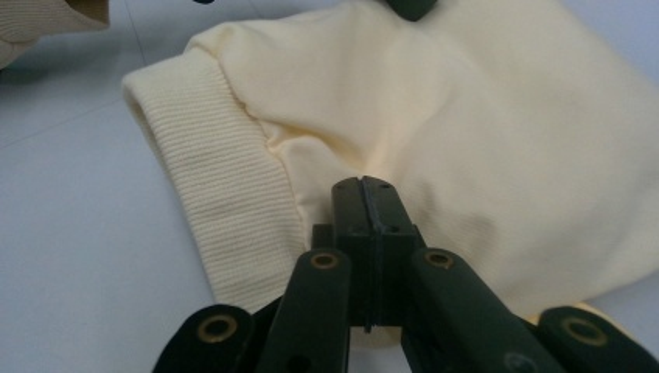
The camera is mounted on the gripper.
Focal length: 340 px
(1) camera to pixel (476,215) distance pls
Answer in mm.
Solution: 115 mm
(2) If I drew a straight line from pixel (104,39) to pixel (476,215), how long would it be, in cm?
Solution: 30.4 cm
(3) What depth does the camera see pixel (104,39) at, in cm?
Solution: 26.8 cm
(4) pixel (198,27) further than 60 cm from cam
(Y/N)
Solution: N
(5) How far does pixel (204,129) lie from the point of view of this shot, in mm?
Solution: 112 mm
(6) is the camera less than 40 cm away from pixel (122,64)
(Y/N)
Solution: Y
